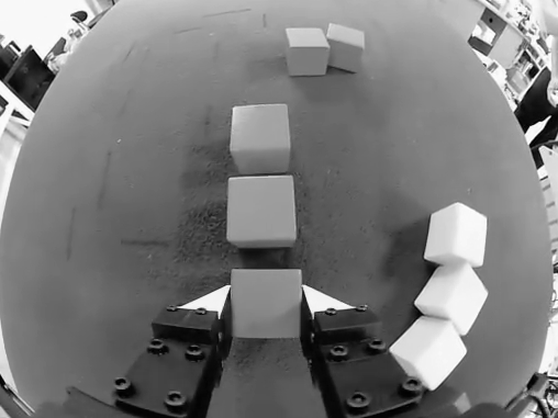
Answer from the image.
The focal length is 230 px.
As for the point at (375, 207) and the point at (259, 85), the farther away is the point at (259, 85).
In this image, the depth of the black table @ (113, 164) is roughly 14.3 centimetres.
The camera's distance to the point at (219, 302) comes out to 8.8 centimetres.
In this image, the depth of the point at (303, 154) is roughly 14.4 centimetres.
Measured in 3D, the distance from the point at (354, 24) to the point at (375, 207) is 22.3 centimetres.
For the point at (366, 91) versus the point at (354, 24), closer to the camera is the point at (366, 91).
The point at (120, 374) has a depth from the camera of 9.9 centimetres.
